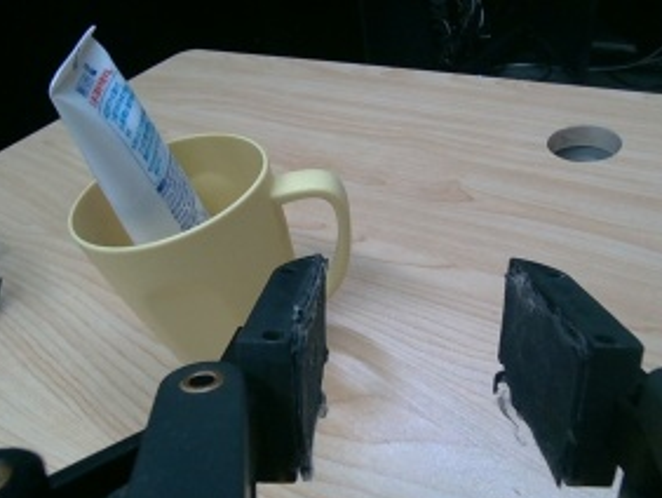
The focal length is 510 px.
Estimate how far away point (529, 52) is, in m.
1.86
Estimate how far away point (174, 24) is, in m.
1.10
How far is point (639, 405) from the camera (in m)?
0.07
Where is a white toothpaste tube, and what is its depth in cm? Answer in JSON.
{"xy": [144, 182], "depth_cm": 19.1}
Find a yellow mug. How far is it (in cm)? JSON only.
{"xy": [188, 278], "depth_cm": 20.1}
